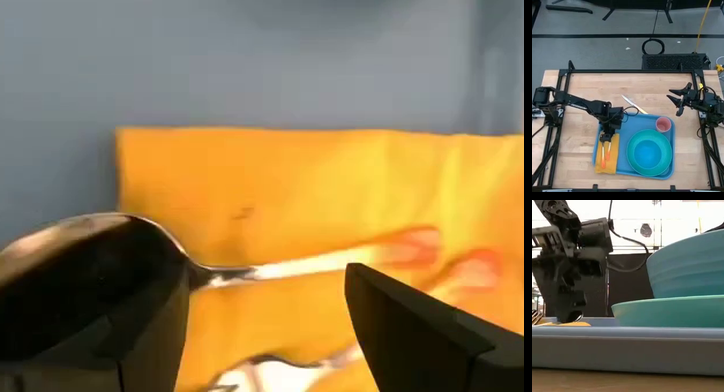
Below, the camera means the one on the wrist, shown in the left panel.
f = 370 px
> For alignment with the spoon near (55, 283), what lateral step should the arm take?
2.2 in to the left
